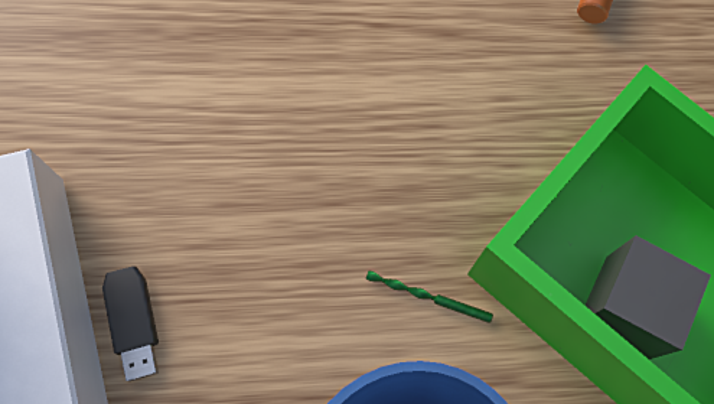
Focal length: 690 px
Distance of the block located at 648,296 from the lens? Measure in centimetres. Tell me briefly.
About 27.4 centimetres.
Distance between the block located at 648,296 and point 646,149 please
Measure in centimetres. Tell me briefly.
They're about 8.9 centimetres apart.
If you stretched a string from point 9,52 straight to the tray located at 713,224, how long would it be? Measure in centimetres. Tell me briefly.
~34.8 centimetres
